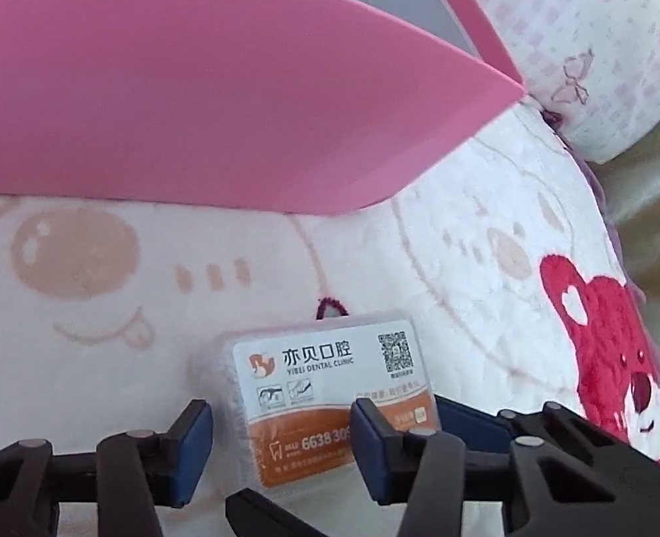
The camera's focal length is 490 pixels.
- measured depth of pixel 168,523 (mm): 136
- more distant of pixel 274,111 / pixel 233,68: pixel 274,111
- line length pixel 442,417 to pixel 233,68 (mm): 152
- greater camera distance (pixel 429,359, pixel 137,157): pixel 429,359
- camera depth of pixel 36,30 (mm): 93
